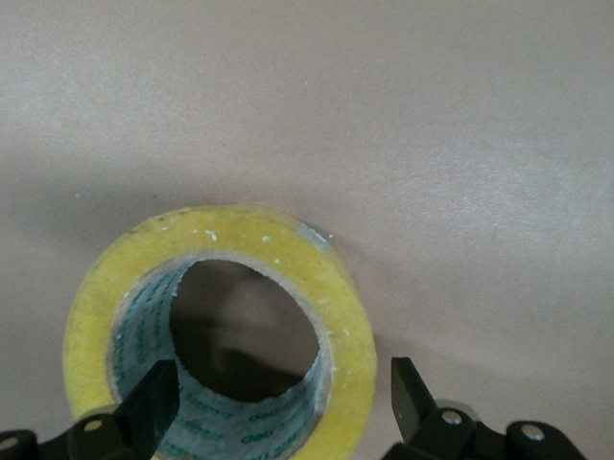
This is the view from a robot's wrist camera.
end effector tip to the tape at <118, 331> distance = 0.070 meters
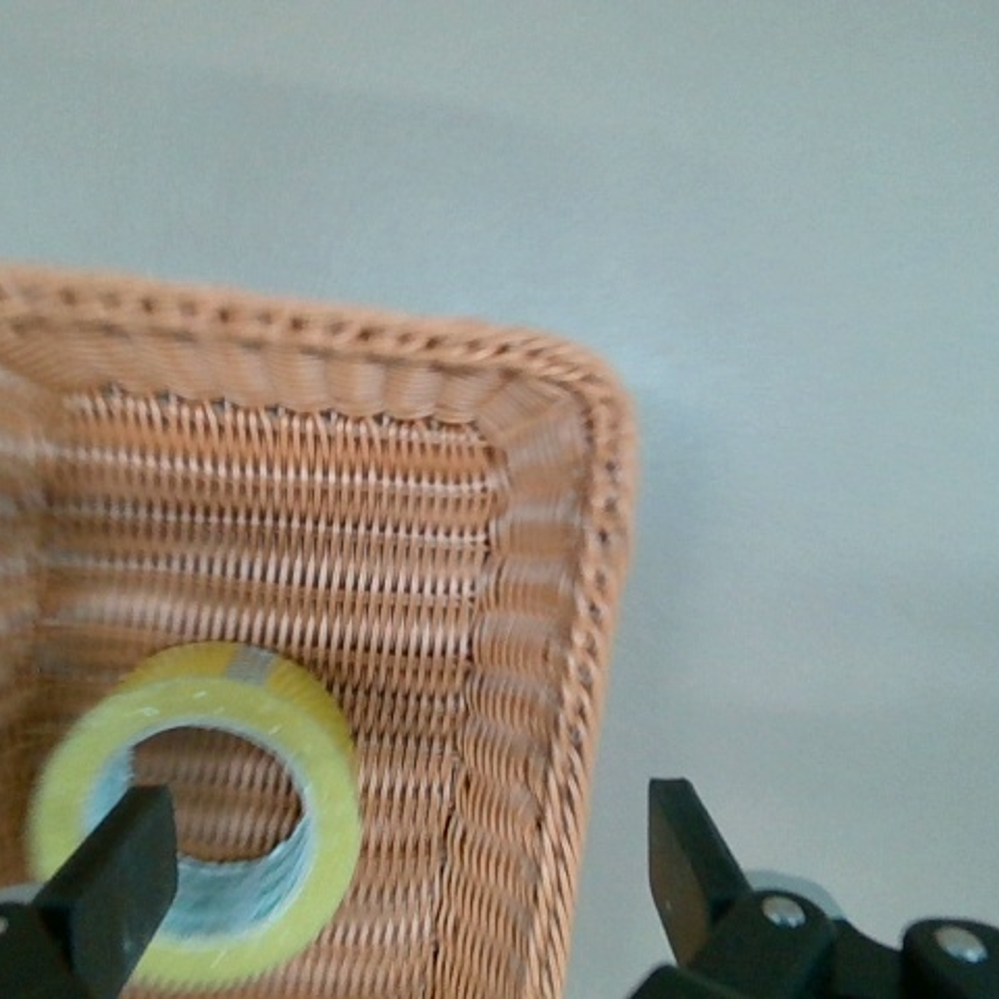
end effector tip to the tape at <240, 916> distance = 0.173 meters
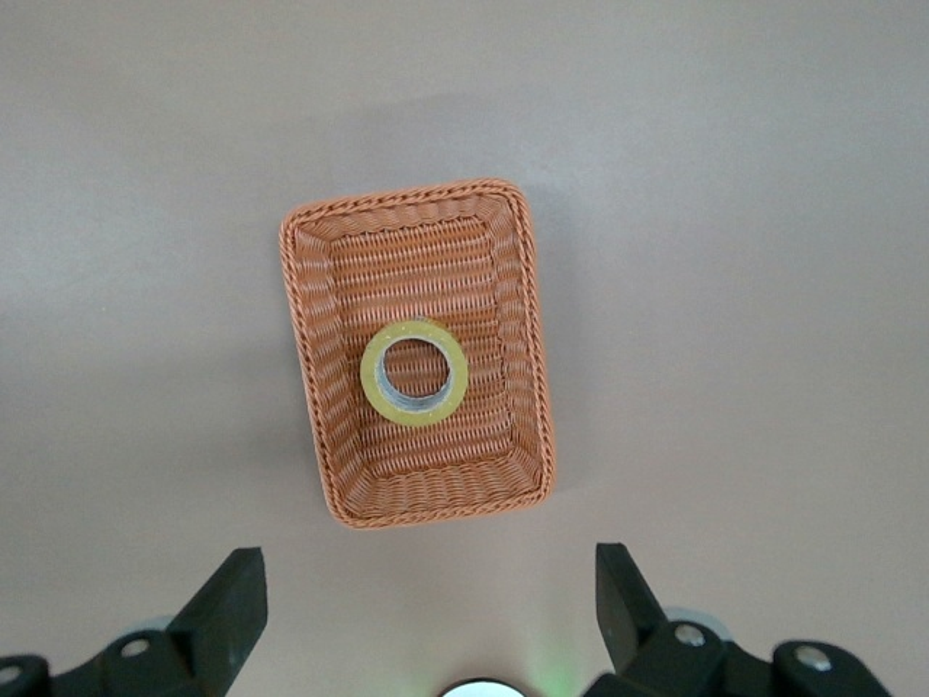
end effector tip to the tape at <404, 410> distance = 0.431 meters
